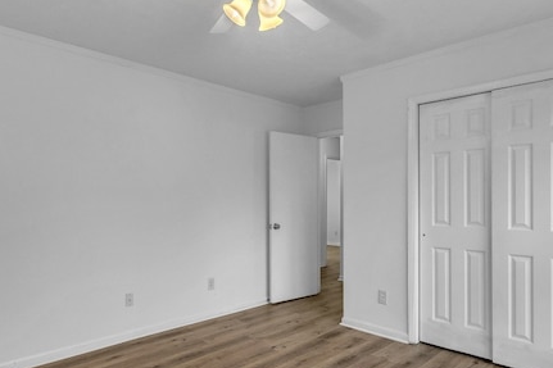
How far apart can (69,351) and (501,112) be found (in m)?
3.73

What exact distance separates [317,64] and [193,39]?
3.77 ft

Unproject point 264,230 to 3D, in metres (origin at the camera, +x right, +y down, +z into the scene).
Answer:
(-0.15, 0.56, 4.48)

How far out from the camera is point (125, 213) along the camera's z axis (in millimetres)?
3225

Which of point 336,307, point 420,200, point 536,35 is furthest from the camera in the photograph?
point 336,307

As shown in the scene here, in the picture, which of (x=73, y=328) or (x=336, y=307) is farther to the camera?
(x=336, y=307)

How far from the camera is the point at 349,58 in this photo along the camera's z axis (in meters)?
3.34

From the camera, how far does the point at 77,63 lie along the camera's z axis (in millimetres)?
3007

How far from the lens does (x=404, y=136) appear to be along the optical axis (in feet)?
11.1

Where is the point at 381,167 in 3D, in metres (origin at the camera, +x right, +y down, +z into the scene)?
(0.94, -0.14, 3.50)

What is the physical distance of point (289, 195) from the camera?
459 centimetres

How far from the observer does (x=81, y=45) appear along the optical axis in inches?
117

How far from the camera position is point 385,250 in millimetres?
3445

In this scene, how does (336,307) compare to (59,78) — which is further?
(336,307)

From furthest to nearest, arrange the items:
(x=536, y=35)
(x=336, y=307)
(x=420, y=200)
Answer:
(x=336, y=307) > (x=420, y=200) > (x=536, y=35)

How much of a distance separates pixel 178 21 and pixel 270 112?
2.10m

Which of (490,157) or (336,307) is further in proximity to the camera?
(336,307)

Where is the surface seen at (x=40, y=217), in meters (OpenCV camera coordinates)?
(-1.78, 0.25, 2.74)

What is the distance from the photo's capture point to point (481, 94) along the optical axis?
9.93ft

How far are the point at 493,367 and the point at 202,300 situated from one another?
2.54 metres

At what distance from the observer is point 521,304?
8.96 feet

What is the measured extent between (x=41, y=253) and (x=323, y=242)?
4.79 metres

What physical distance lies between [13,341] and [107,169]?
1.45 meters
